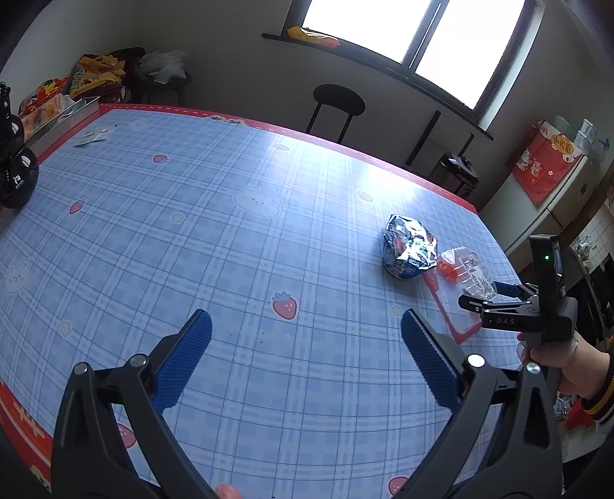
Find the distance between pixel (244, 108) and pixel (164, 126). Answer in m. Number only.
0.845
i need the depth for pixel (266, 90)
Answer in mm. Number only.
999
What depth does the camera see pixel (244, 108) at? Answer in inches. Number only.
42.0
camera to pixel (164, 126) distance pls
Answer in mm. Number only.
375
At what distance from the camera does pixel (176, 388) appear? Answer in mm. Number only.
67
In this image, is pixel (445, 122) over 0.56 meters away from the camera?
Yes.
